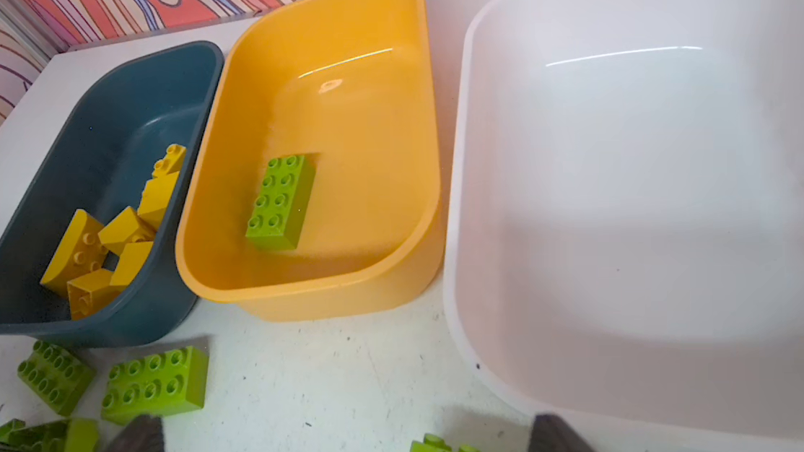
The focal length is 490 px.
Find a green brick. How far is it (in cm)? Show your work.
Position in the image: (157, 385)
Opposite edges: (105, 396), (206, 375)
Span in the image = √((206 − 105)² + (396 − 375)²) = 103 px
True span ≈ 6.5 cm
Distance = focal length × true span ÷ span in the image = 490 × 6.5 ÷ 103 = 30.9 cm
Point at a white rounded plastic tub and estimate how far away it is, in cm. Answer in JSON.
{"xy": [706, 279], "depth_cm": 23.3}
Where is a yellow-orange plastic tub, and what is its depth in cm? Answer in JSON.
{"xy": [325, 89], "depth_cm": 42.6}
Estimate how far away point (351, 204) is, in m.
0.343
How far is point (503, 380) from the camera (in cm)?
18.4
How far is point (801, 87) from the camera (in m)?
0.231
